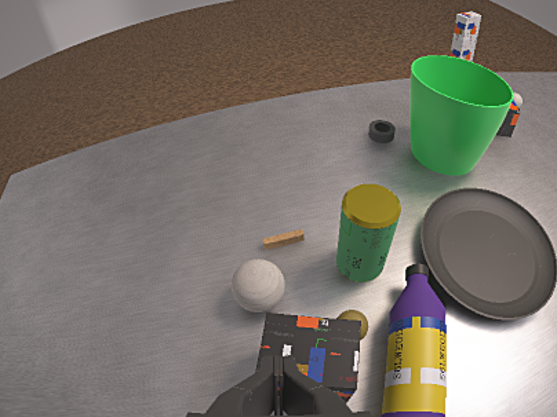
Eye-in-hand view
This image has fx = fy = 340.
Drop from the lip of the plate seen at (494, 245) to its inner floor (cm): 1.7
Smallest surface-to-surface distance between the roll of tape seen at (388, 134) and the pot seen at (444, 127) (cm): 3.0
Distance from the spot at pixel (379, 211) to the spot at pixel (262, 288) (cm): 15.3
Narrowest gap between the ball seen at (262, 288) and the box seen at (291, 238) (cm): 4.4
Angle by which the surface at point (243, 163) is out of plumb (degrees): 90
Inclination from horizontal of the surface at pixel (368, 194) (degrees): 0
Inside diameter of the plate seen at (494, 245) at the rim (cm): 22.5
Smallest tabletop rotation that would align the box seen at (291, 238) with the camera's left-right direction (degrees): 14
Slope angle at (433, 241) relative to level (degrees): 21
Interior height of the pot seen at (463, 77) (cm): 15.7
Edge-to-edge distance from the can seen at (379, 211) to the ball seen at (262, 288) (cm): 7.5
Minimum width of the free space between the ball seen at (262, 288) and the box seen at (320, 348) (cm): 3.2
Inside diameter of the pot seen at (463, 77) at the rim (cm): 17.3
